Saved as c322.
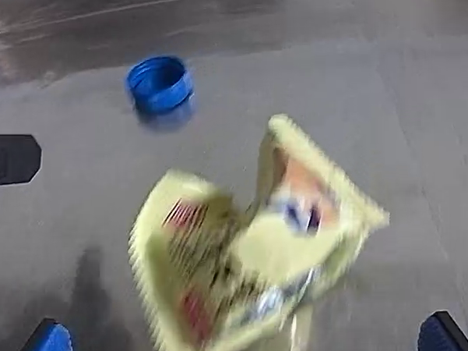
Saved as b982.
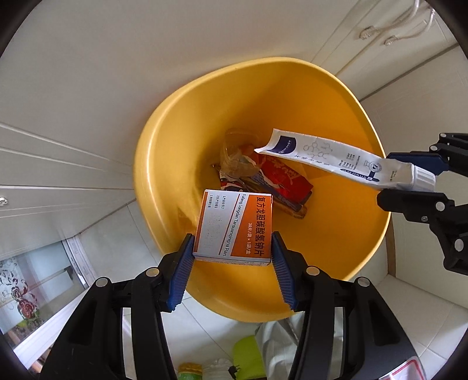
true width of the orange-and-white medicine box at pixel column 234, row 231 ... 1.9 in
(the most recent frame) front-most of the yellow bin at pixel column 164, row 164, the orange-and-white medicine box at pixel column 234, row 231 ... The orange-and-white medicine box
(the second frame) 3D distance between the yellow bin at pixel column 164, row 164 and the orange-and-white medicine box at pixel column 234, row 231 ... 3.2 in
